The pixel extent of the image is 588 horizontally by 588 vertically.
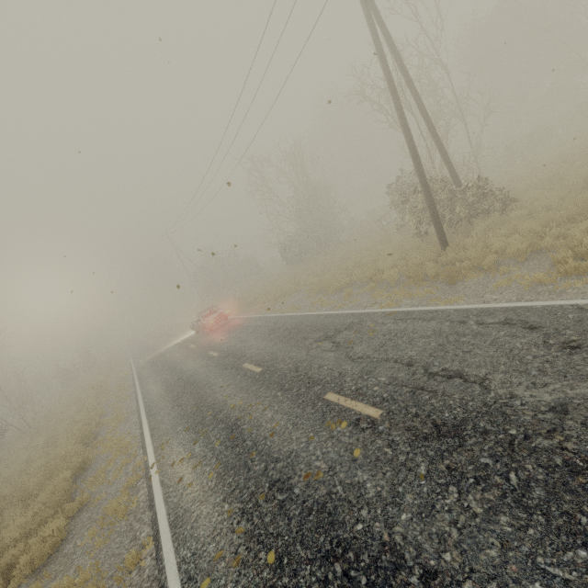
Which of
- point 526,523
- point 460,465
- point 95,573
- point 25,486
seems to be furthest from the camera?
point 25,486

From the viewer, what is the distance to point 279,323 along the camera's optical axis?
43.5ft

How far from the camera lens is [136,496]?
6582mm

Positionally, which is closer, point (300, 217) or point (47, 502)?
point (47, 502)

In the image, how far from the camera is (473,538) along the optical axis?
2775 mm

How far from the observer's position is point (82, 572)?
5.32m

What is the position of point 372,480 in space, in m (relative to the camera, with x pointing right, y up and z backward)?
(1.03, -2.44, -3.86)

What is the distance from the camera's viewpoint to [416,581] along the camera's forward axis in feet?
8.91

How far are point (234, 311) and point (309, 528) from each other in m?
20.7

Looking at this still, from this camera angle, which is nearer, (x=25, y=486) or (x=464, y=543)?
(x=464, y=543)

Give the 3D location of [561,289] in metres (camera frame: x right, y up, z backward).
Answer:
(5.36, 0.08, -5.88)

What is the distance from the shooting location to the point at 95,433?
1306cm

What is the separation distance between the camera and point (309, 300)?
1530 cm

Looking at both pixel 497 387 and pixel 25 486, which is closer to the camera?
pixel 497 387

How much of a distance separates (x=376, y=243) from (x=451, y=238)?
694cm

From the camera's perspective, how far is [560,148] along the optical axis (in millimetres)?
16750

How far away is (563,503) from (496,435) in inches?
35.4

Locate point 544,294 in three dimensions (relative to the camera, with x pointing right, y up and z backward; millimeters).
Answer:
(5099, -9, -5988)

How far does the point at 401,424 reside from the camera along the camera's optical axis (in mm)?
4422

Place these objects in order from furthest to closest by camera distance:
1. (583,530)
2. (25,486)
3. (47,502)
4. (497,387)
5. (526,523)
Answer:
(25,486) > (47,502) > (497,387) > (526,523) > (583,530)
